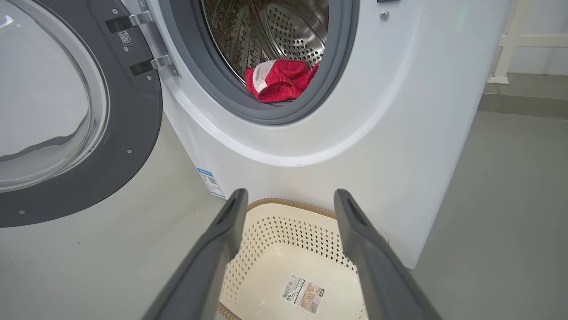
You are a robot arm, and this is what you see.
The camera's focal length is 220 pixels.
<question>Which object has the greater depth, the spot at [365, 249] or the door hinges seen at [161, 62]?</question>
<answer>the door hinges seen at [161, 62]</answer>
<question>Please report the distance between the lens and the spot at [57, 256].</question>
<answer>It's about 64.6 centimeters away.</answer>
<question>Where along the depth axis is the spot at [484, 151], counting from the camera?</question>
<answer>63.1 centimeters from the camera.</answer>
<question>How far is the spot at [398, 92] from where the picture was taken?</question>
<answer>Around 23.5 centimeters.</answer>
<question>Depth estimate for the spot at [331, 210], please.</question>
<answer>The spot at [331, 210] sits about 42.3 centimeters away.</answer>
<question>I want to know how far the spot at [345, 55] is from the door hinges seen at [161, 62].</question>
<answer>roughly 34.8 centimeters</answer>
